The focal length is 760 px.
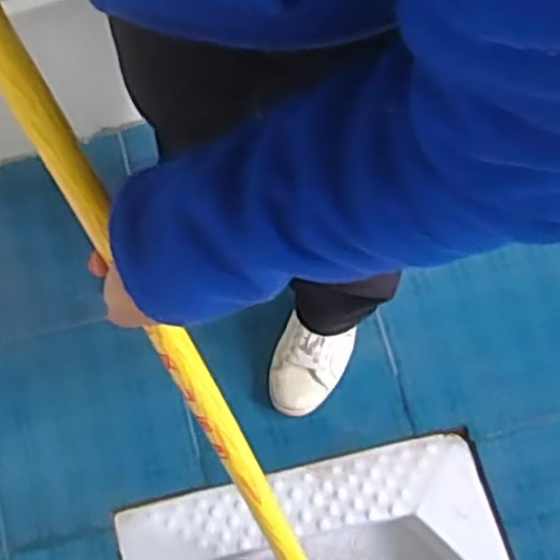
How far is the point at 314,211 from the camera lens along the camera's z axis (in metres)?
0.36

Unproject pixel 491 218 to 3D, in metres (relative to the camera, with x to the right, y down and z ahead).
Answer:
(0.083, -0.024, 0.322)

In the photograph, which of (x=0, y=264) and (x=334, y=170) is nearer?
(x=334, y=170)

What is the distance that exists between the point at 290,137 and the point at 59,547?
87.0cm

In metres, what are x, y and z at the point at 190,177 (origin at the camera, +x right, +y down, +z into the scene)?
(-0.046, -0.052, 0.392)

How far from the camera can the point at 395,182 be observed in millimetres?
330

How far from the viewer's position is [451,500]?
1.12 meters

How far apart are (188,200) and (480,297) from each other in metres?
0.82

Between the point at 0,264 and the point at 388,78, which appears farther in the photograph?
the point at 0,264

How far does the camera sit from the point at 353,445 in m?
1.10

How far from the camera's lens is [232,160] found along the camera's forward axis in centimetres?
38.5

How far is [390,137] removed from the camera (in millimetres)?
327

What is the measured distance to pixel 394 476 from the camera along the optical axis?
108.6 cm

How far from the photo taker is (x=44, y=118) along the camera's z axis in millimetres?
430

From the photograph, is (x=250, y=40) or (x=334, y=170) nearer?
(x=334, y=170)

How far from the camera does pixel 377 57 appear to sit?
1.152 ft

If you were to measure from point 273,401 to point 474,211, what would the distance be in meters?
0.80

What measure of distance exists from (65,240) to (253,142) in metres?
0.84

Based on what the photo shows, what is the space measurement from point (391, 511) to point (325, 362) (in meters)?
0.23

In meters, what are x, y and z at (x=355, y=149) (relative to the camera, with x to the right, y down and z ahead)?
(0.031, -0.055, 0.342)

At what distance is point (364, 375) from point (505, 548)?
0.974 ft

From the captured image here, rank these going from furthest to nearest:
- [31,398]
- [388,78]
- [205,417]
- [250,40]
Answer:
[31,398] → [205,417] → [250,40] → [388,78]

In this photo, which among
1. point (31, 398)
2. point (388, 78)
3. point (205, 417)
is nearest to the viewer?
point (388, 78)
